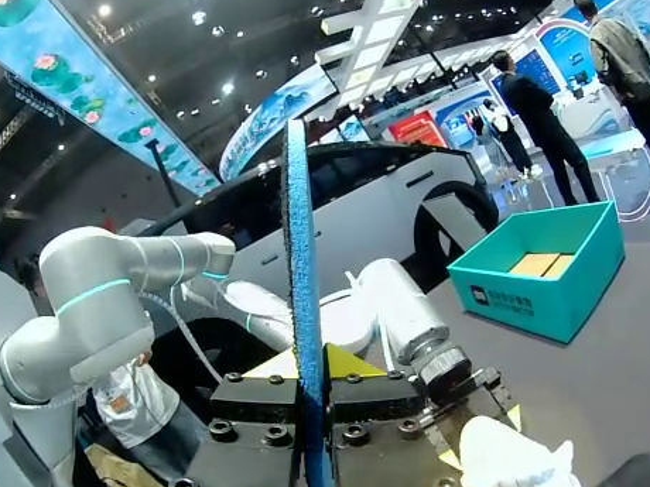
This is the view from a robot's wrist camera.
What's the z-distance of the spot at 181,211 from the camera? 255.5 cm
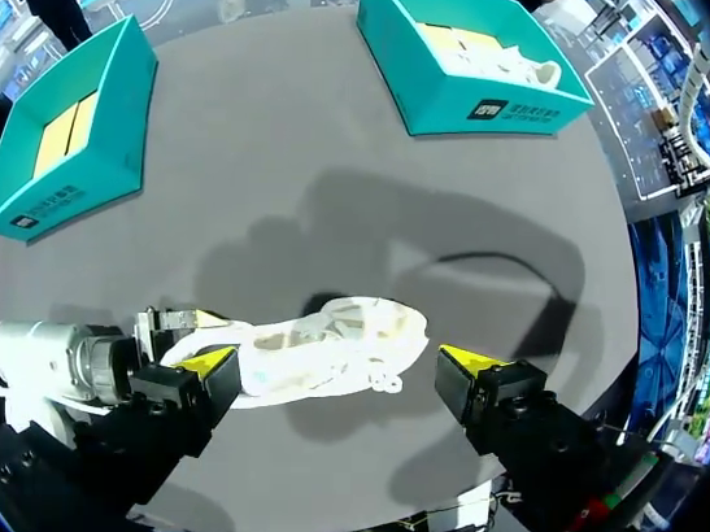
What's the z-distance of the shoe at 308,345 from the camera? 23.9 cm
